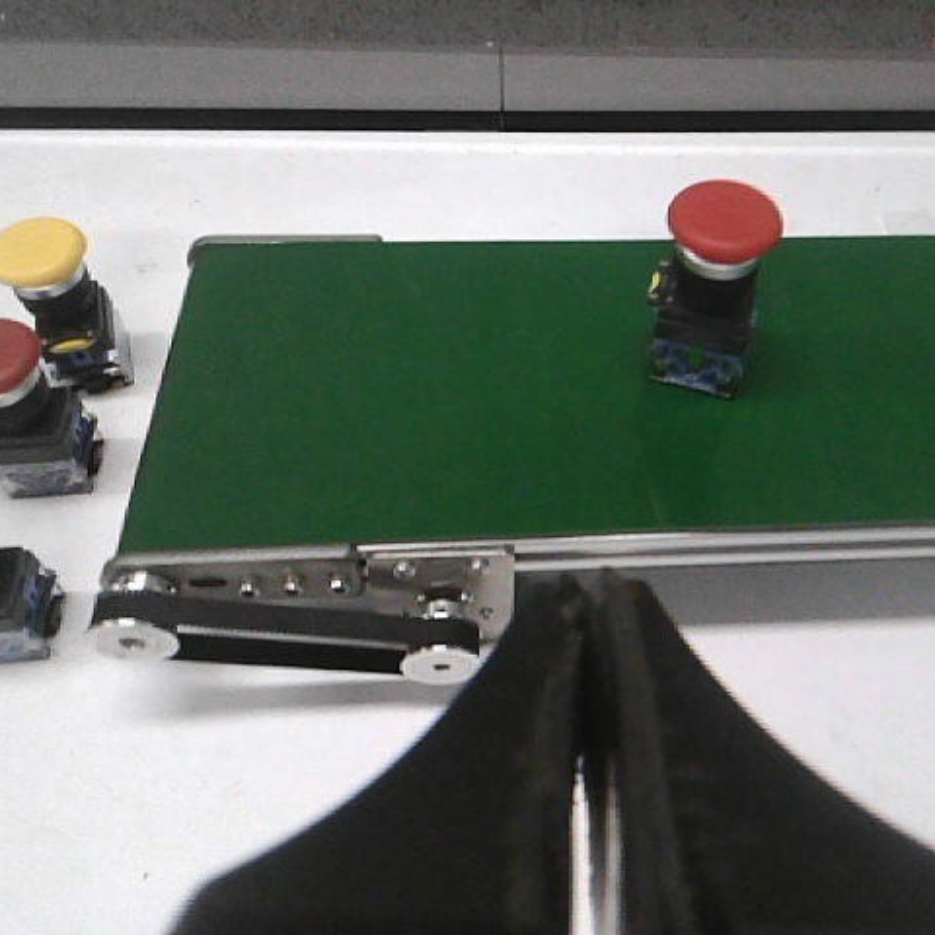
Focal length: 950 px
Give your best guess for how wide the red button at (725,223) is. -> 3.7 centimetres
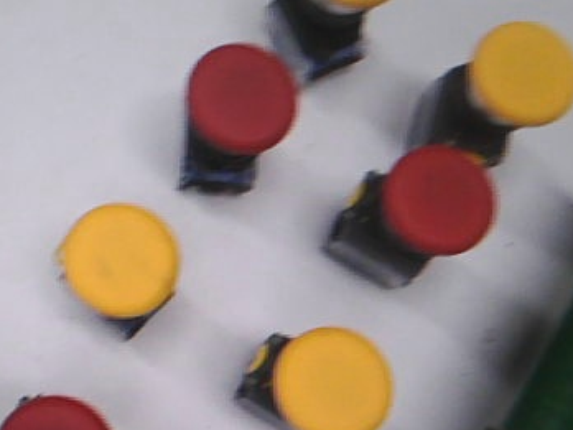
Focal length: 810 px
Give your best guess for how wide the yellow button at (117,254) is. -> 3.8 centimetres
